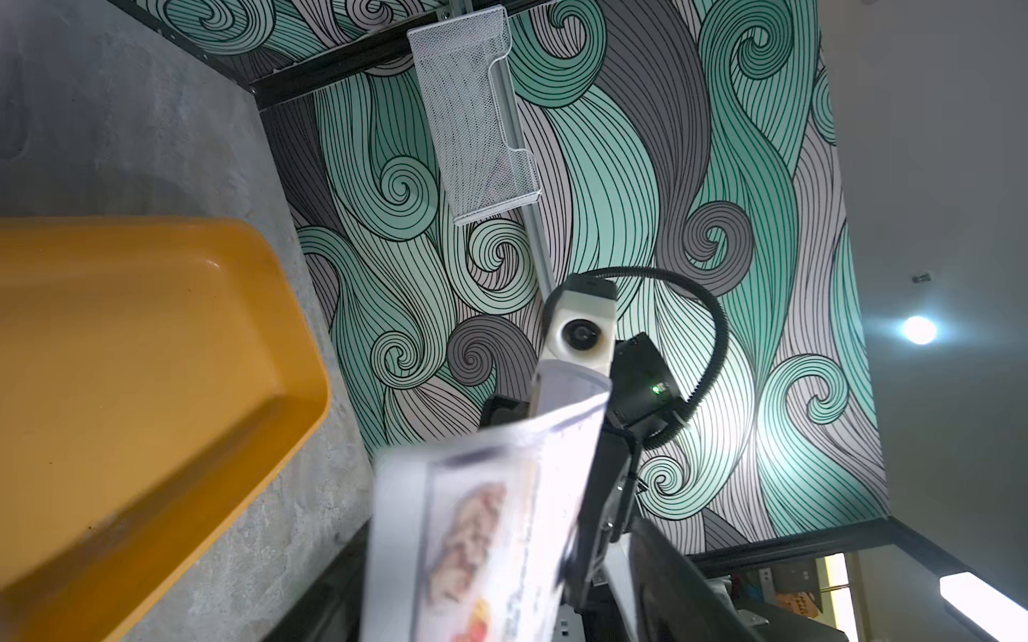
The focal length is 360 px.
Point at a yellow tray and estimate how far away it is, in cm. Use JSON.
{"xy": [140, 360], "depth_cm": 34.4}
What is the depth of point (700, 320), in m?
0.677
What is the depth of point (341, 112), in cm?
66.5
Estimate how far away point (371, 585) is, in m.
0.066
